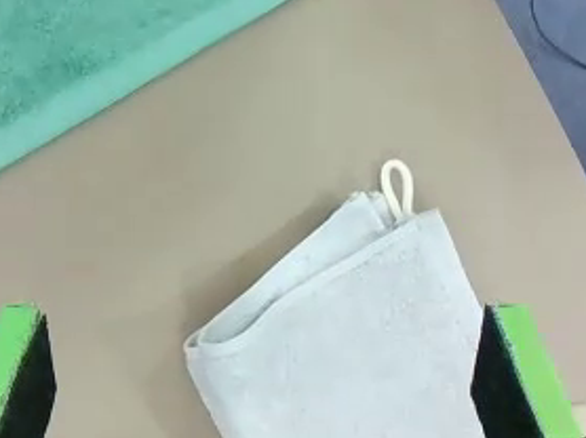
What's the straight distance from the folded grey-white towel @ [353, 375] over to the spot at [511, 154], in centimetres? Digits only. 19.5
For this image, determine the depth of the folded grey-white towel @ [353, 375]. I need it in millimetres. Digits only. 442
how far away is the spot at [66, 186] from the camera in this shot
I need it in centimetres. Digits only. 40.0
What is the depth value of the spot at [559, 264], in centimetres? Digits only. 53.5
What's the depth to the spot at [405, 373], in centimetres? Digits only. 46.6
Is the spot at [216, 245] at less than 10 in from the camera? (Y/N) N
